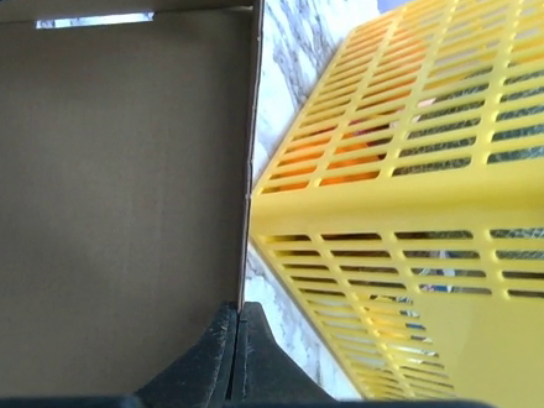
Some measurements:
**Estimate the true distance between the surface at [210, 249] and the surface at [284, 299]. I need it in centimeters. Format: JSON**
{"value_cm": 22.6}

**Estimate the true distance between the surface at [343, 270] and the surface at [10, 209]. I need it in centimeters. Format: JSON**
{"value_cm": 20.2}

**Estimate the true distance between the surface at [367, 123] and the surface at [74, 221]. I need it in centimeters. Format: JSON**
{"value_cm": 20.4}

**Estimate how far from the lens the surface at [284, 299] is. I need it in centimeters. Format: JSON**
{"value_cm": 37.9}

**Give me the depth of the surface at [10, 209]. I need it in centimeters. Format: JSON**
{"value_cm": 16.9}

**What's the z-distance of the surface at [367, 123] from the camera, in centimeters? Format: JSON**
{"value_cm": 31.4}

